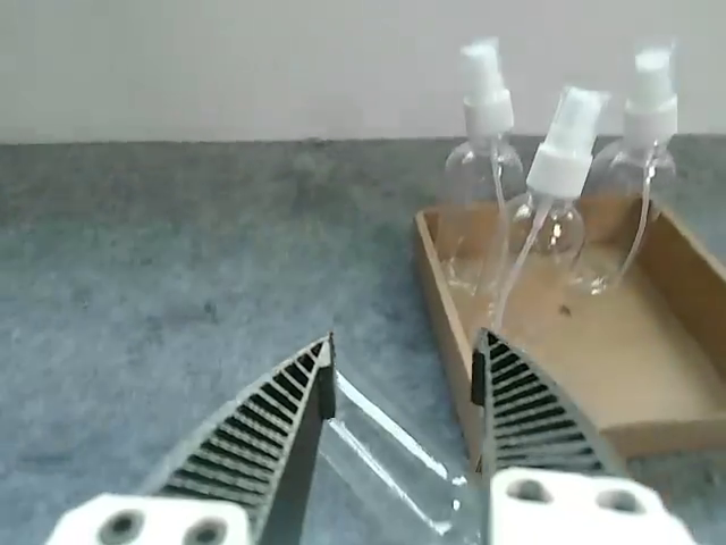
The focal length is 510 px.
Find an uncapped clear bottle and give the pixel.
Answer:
(391,455)

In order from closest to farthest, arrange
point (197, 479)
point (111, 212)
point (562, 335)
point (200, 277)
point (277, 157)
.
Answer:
1. point (197, 479)
2. point (562, 335)
3. point (200, 277)
4. point (111, 212)
5. point (277, 157)

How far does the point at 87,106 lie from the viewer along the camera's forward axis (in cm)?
42.8

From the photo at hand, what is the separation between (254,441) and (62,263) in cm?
30.2

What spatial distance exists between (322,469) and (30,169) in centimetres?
35.2

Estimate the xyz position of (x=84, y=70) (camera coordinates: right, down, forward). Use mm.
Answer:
(-222, -160, 408)

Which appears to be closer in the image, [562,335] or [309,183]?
[562,335]

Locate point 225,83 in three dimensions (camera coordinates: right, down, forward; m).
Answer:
(-0.112, -0.154, 0.418)

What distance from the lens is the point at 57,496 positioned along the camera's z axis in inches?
9.10

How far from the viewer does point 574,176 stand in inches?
8.11

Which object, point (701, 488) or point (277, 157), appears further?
point (277, 157)

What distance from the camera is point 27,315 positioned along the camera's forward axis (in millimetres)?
306

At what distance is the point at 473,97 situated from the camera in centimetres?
23.8

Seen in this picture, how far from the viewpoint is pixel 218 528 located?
7.3 centimetres

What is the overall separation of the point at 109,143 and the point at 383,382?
13.10 inches

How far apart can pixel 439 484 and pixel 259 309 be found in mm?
143

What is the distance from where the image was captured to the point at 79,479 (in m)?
0.24

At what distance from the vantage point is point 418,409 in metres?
0.26
